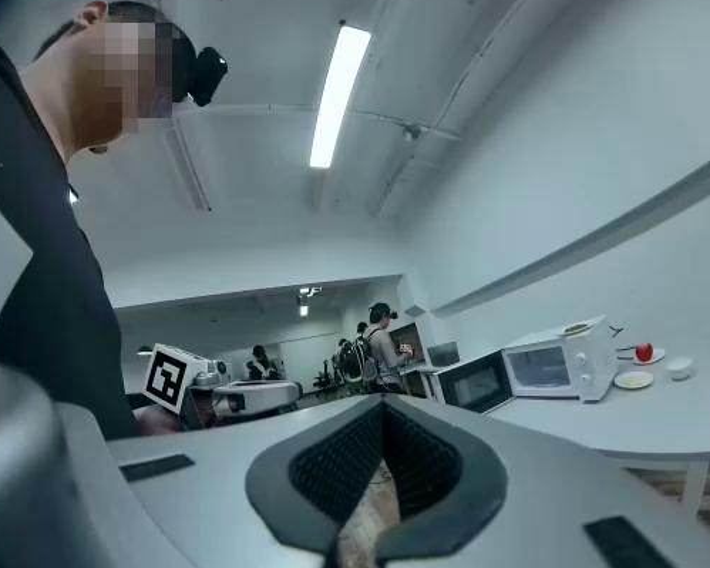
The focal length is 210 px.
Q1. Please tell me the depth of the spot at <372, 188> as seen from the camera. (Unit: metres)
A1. 3.051 m

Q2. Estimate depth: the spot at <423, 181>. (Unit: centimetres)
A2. 272.7 cm

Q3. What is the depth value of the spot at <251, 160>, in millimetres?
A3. 2302 mm

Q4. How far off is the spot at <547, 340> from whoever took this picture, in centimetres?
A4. 61.0 cm

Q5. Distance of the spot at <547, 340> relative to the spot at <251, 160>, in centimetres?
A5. 309.5 cm

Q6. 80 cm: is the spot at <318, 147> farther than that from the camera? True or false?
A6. true

